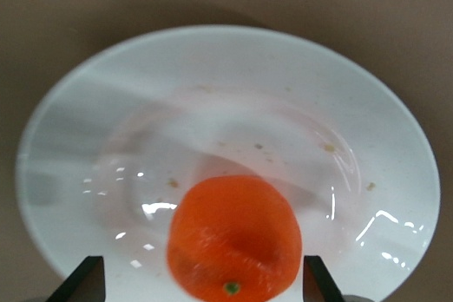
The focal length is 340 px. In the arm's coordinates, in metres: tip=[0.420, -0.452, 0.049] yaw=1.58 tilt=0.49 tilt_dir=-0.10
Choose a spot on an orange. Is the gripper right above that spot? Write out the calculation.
Orange: pixel (233, 240)
Where the gripper would land: (205, 257)
Offset right in the image: about 0.014 m
Offset up in the image: about 0.007 m
Image right, in the arm's axes = (cos(yaw), sin(yaw)) = (cos(1.58), sin(1.58)) = (-0.009, 1.000)
Image up, in the arm's axes = (-sin(yaw), cos(yaw)) = (-1.000, -0.009)
Move = offset right * image right + offset up * image up = 0.014 * (-0.009, 1.000) + 0.007 * (-1.000, -0.009) = (-0.007, 0.014) m
New position = tip + move = (0.420, -0.452) + (-0.007, 0.014) = (0.413, -0.438) m
Length of the move = sqrt((-0.007)^2 + 0.014^2) = 0.016 m
Lined up (within 0.02 m)? 0.016 < 0.02, so yes
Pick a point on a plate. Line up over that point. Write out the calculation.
Plate: pixel (68, 123)
Where the gripper would land: (205, 257)
Offset right in the image: about -0.075 m
Offset up in the image: about 0.052 m
Image right, in the arm's axes = (cos(yaw), sin(yaw)) = (cos(1.58), sin(1.58)) = (-0.009, 1.000)
Image up, in the arm's axes = (-sin(yaw), cos(yaw)) = (-1.000, -0.009)
Move = offset right * image right + offset up * image up = -0.075 * (-0.009, 1.000) + 0.052 * (-1.000, -0.009) = (-0.051, -0.075) m
New position = tip + move = (0.420, -0.452) + (-0.051, -0.075) = (0.369, -0.527) m
Length of the move = sqrt((-0.051)^2 + (-0.075)^2) = 0.091 m
Lined up to begin with (within 0.02 m)? 0.091 >= 0.02, so no
